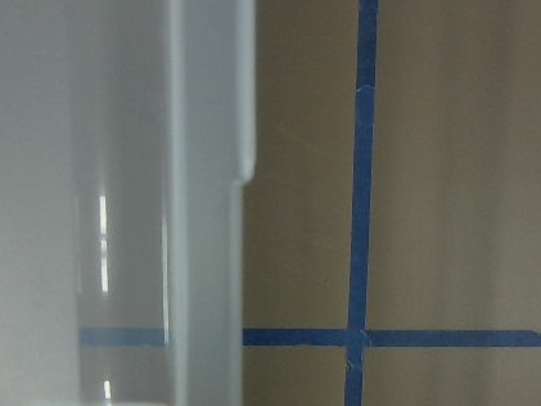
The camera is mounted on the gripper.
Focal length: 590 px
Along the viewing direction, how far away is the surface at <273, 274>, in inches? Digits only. 12.8
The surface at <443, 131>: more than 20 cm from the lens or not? yes
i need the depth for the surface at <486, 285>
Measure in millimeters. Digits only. 327
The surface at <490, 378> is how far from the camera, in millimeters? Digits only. 333
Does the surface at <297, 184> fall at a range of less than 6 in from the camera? no
